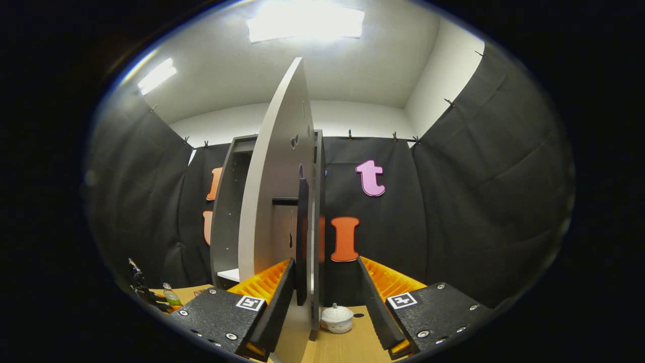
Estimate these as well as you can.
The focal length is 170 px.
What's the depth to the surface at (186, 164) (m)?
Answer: 0.778 meters
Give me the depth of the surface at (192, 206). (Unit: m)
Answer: 0.711 meters
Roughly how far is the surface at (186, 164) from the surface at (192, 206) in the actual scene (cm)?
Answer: 34.1 centimeters
